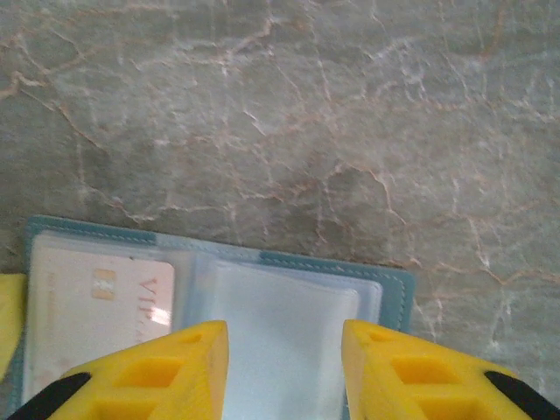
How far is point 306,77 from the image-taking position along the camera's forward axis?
12.6 cm

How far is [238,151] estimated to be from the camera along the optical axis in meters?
0.13

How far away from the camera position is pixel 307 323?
5.14 inches

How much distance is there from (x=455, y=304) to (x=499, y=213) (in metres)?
0.04

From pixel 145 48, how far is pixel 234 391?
0.14 metres

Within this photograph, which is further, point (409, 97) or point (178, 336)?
point (409, 97)

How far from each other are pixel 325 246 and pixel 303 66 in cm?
6.8

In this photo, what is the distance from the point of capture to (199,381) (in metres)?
0.07

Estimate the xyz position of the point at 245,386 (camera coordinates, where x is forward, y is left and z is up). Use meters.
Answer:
(0.136, 0.015, -0.072)

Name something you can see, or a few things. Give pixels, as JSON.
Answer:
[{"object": "empty clear sleeve", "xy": [280, 323]}]

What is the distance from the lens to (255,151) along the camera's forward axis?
13.1 cm

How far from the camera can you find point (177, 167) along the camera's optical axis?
0.14m

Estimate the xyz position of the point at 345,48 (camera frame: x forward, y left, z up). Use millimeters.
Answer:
(124, -22, 58)

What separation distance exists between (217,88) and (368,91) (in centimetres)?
5.7

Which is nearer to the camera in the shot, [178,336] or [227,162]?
[178,336]

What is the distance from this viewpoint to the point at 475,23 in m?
0.12

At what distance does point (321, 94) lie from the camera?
0.13 m

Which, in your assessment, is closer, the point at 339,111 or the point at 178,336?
the point at 178,336
